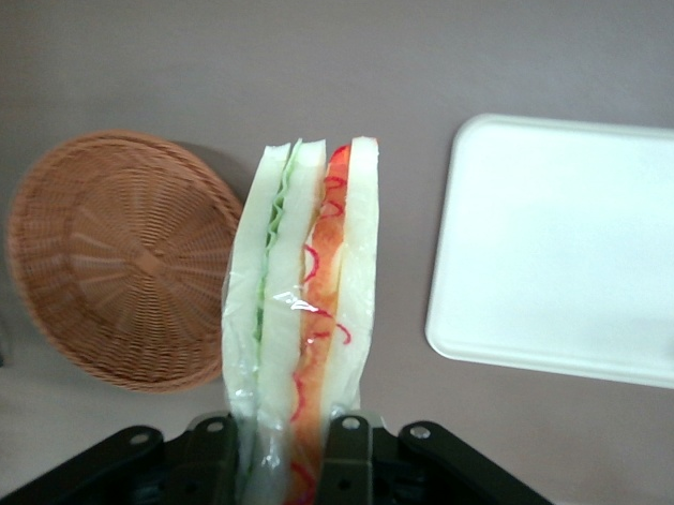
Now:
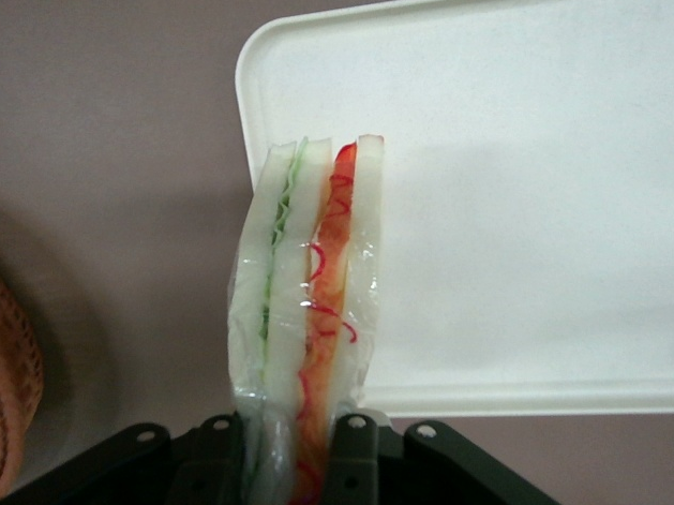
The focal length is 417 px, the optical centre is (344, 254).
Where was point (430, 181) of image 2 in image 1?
[551, 221]
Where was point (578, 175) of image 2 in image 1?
[638, 234]
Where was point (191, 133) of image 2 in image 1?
[410, 161]
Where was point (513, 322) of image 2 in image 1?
[579, 316]
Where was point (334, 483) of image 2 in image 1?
on the gripper
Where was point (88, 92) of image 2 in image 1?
[351, 123]
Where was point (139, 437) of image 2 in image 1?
on the gripper
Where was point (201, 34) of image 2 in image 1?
[438, 107]
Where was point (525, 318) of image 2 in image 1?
[586, 315]
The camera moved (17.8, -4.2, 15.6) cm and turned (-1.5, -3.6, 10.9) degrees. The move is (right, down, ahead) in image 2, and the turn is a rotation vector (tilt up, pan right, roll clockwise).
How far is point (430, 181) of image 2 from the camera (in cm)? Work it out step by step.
In image 1: (551, 221)
Lens distortion: small
Corrected for the turn = (551, 221) rotated by (1.5, 3.6, -10.9) degrees = (574, 166)
Shift in x = 574 - 430 = 144 px
Pixels from centre = 574 - 344 = 230 px
Depth = (focal length * move right - pixels from centre * move ahead) / shift = (417 * 17.8 - 230 * 15.6) / 144 = (7422.6 - 3588) / 144 = 3834.6 / 144 = 26.6 cm
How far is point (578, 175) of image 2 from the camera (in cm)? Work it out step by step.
In image 1: (638, 234)
Lens distortion: small
Corrected for the turn = (638, 234) rotated by (1.5, 3.6, -10.9) degrees = (669, 161)
Shift in x = 669 - 578 = 91 px
Pixels from centre = 669 - 344 = 325 px
Depth = (focal length * move right - pixels from centre * move ahead) / shift = (417 * 17.8 - 325 * 15.6) / 91 = (7422.6 - 5070) / 91 = 2352.6 / 91 = 25.9 cm
